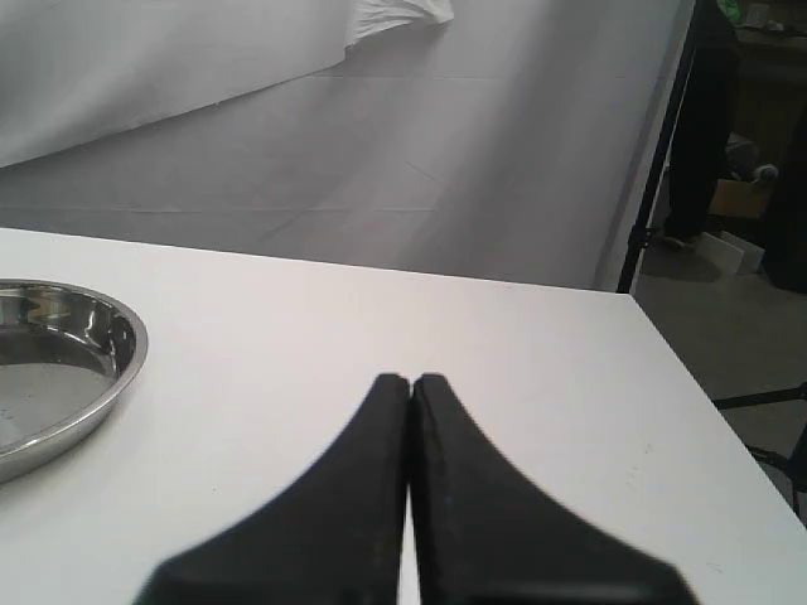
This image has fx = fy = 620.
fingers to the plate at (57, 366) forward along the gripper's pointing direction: 33 cm
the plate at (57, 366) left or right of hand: left
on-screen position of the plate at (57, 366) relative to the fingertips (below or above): above
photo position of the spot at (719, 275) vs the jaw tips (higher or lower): higher
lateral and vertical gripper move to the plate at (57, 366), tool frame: 26 cm to the left / 16 cm down
